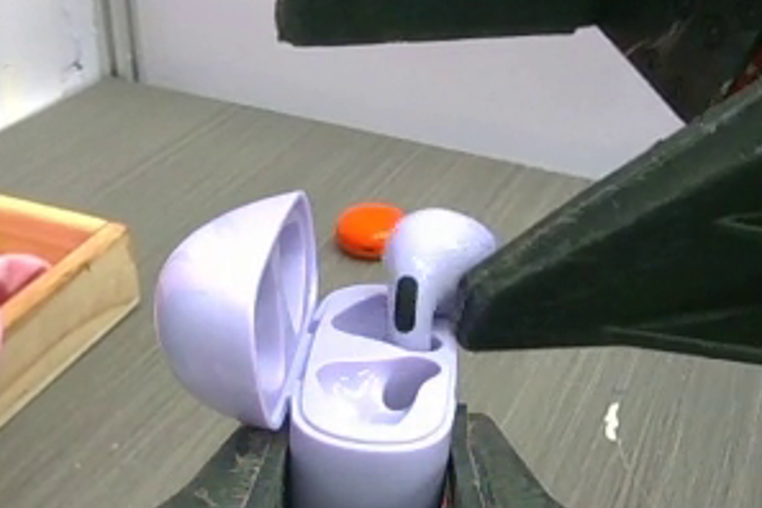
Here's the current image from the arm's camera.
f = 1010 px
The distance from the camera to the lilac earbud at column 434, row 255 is 14cm.
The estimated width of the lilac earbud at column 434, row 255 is 1cm.
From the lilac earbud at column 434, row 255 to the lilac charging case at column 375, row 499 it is 4cm.
